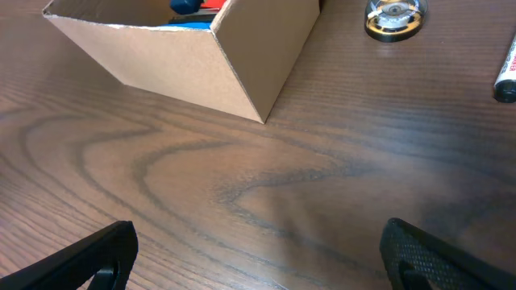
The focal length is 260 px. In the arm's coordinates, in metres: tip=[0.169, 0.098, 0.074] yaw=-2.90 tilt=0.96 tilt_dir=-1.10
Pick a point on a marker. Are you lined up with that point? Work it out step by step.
Marker: pixel (505, 81)
Where the gripper would land if it went straight down: (298, 259)
Error right in the picture ≈ 0.142 m
Error up in the picture ≈ 0.100 m
Picture right, in the arm's axes = (cos(yaw), sin(yaw)) = (cos(-2.90), sin(-2.90)) = (-0.971, -0.239)
Picture up, in the arm's axes = (-sin(yaw), cos(yaw)) = (0.239, -0.971)
Move = error right × picture right + error up × picture up = 0.142 × (-0.971, -0.239) + 0.100 × (0.239, -0.971) = (-0.114, -0.131) m
Target = tip + move = (0.169, 0.098) + (-0.114, -0.131) = (0.055, -0.033) m
Distance to move = √((-0.114)² + (-0.131)²) = 0.174 m
Lined up (within 0.02 m)? 0.174 ≥ 0.02, so no
